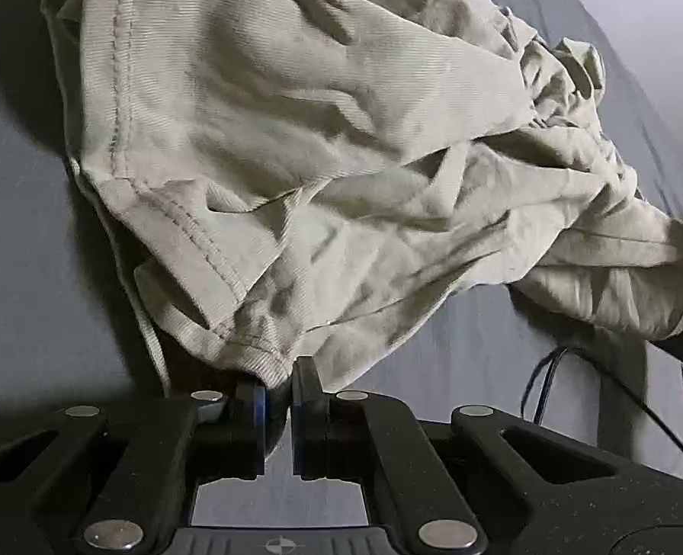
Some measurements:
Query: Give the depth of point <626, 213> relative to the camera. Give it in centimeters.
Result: About 25.4 centimeters.
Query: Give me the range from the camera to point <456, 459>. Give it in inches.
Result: I'd estimate 3.7 inches.
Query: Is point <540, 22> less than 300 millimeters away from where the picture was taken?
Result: No.
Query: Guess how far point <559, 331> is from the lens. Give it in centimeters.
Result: Roughly 30.6 centimeters from the viewpoint.
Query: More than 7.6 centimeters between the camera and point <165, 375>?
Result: Yes.
